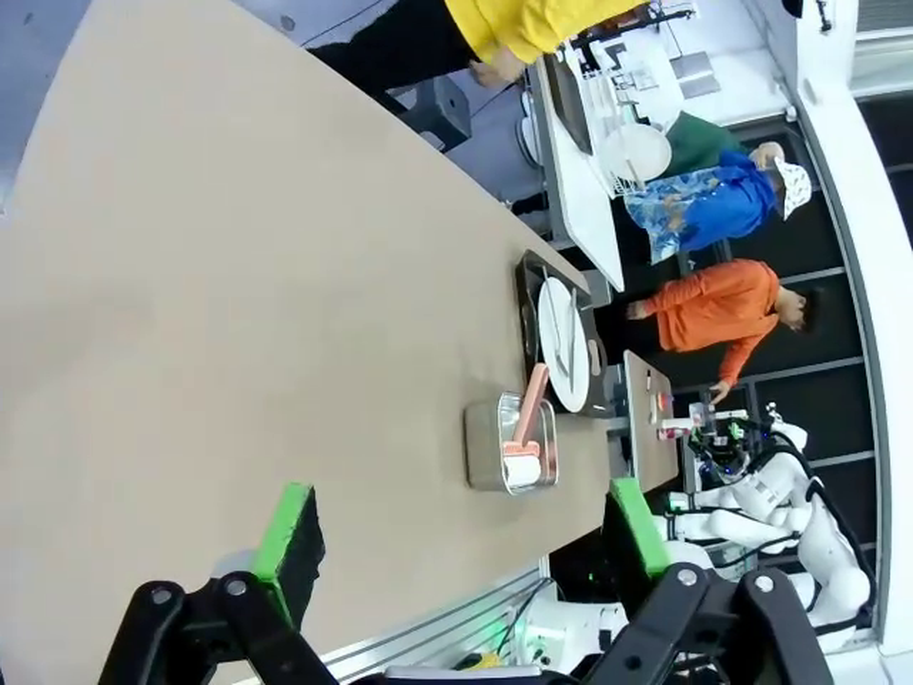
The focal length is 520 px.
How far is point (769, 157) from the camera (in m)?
1.906
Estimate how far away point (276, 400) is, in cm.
39.5
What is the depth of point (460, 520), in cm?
59.2
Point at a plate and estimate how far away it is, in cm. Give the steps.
Location: (572, 398)
Edge pixels: (552, 278), (574, 412)
Size in pixels = sqrt((574 - 552)**2 + (412 - 278)**2) = 136 px
Physical size ~ 25.6 cm
Depth = focal length * physical size / size in pixels = 520 * 25.6 / 136 = 97.9 cm
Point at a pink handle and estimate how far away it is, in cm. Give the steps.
Location: (539, 371)
Edge pixels: (519, 442), (543, 364)
Size in pixels = sqrt((543 - 519)**2 + (442 - 364)**2) = 82 px
Physical size ~ 10.5 cm
Depth = focal length * physical size / size in pixels = 520 * 10.5 / 82 = 66.6 cm
